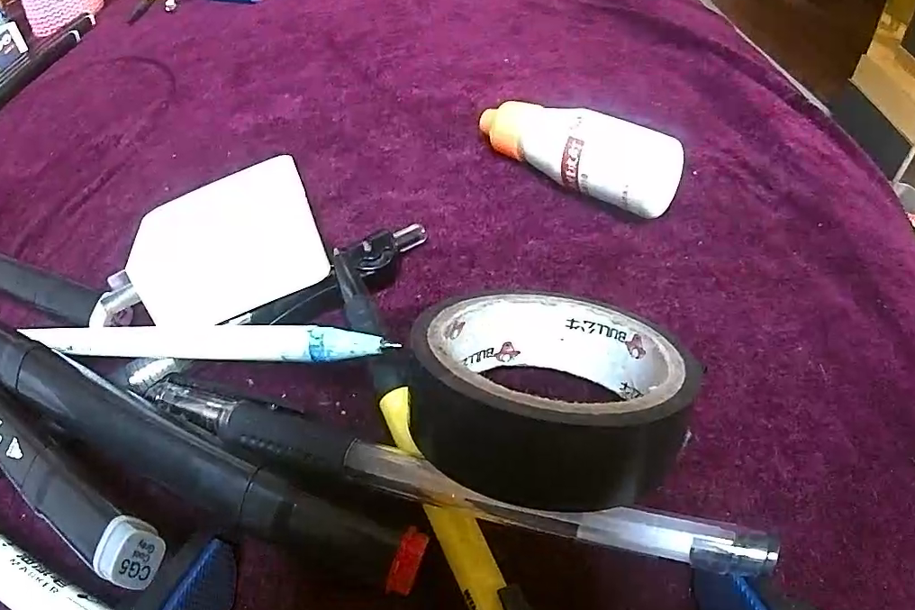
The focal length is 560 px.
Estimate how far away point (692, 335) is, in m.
0.147
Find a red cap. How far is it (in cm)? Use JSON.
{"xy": [405, 565], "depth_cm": 10.1}
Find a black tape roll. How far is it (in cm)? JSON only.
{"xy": [515, 447], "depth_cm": 8.7}
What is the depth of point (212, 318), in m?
0.133
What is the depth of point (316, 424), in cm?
11.4
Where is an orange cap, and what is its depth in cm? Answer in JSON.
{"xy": [500, 121], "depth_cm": 17.8}
